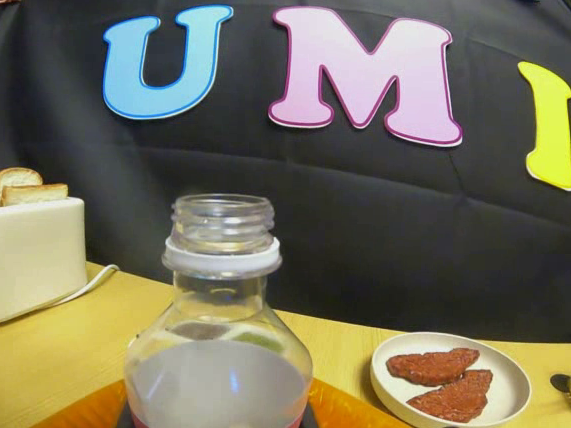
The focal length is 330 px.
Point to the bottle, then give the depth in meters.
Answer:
(218, 390), 0.078 meters

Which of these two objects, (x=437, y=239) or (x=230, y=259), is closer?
(x=230, y=259)

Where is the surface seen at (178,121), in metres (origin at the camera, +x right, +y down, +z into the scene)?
(-0.197, -0.209, 0.584)

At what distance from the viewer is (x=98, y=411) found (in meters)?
0.09

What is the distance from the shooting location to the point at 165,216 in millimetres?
599

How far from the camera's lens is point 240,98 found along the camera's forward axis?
56.0 cm

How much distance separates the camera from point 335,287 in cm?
55.2

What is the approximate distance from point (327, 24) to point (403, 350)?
61.8cm

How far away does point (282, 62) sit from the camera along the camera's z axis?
54.3cm

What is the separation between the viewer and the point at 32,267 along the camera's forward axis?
1.064ft

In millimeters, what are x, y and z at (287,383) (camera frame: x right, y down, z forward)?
(3, 58, 87)

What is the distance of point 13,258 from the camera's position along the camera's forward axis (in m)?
0.29

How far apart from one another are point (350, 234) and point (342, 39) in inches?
16.01

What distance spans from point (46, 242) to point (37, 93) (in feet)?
2.06

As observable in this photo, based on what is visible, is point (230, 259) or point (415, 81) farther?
point (415, 81)

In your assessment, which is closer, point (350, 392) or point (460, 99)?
point (350, 392)

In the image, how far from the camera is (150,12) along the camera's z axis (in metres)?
0.58

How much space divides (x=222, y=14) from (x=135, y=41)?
211 mm
